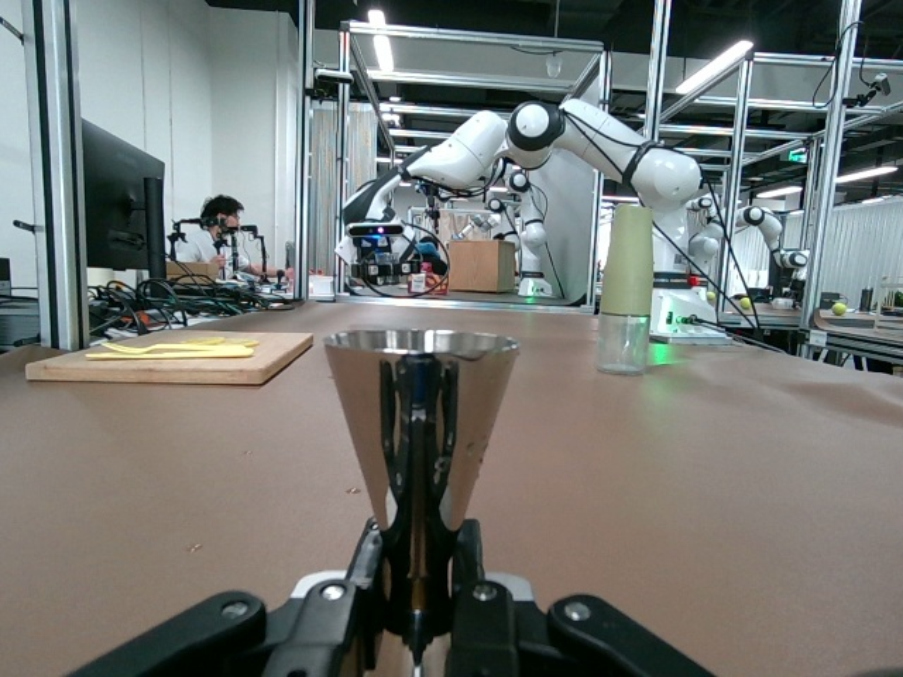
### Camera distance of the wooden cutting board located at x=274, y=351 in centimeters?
~70.4 centimeters

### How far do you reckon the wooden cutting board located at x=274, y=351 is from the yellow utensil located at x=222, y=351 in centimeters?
~7.0 centimeters

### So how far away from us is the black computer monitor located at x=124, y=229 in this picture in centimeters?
~126.7 centimeters

